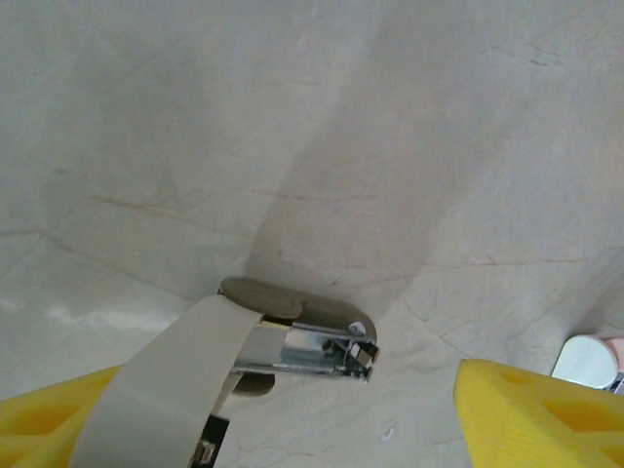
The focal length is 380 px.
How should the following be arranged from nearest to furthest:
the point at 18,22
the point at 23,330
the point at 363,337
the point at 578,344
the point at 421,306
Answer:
the point at 18,22 < the point at 23,330 < the point at 363,337 < the point at 421,306 < the point at 578,344

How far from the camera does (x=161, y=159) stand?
0.348 ft

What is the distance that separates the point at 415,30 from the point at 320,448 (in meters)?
0.166

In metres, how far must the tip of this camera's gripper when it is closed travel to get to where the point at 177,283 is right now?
0.053

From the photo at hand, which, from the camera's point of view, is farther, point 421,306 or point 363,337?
point 421,306

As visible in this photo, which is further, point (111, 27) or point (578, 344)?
point (578, 344)

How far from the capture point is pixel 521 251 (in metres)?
0.169

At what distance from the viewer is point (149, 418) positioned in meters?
0.060

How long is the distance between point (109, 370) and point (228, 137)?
0.220ft

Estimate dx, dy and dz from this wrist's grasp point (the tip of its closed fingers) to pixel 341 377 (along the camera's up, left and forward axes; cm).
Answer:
(-1.4, -1.1, 3.9)

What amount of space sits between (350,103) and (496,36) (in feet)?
0.193

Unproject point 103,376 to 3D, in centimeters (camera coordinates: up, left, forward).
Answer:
(-3.0, 4.3, 8.0)

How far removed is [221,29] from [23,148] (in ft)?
0.192

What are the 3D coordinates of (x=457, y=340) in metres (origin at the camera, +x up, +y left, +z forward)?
(-0.048, -0.069, 0.173)

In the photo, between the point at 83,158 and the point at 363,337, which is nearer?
the point at 83,158

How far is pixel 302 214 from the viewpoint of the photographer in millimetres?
126

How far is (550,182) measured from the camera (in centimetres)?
16.1

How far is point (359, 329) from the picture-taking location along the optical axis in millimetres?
138

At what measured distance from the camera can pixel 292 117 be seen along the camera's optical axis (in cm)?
11.5

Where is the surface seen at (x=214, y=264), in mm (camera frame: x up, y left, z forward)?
(-9, 29, 121)

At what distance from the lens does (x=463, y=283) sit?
163 millimetres

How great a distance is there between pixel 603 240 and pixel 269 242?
0.170 m

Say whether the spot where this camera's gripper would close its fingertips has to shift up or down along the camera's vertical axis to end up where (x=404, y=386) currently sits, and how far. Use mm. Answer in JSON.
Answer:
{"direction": "down", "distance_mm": 33}

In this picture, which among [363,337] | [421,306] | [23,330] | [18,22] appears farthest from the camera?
[421,306]

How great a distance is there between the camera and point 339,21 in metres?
0.110

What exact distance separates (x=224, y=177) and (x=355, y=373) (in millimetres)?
80

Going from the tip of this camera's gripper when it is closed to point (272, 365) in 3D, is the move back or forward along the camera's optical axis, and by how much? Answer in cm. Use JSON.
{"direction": "forward", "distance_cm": 2.5}
